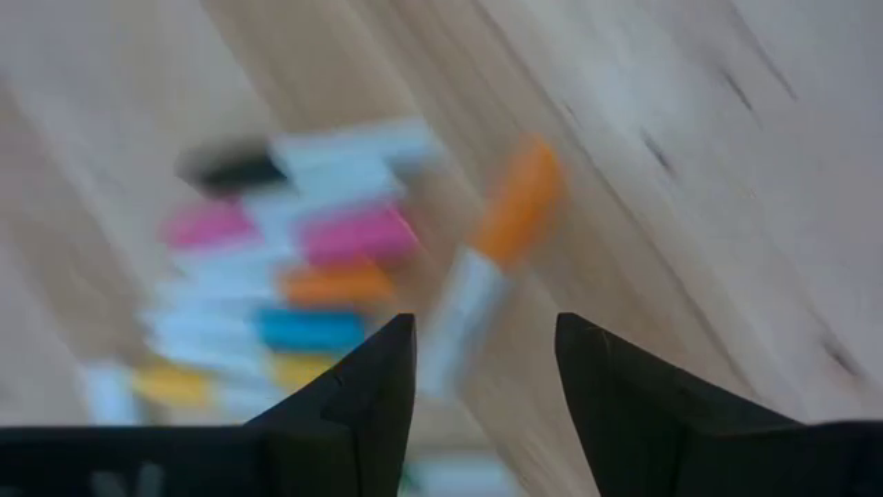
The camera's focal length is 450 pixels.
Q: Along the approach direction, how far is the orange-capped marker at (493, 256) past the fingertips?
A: 0.033 meters
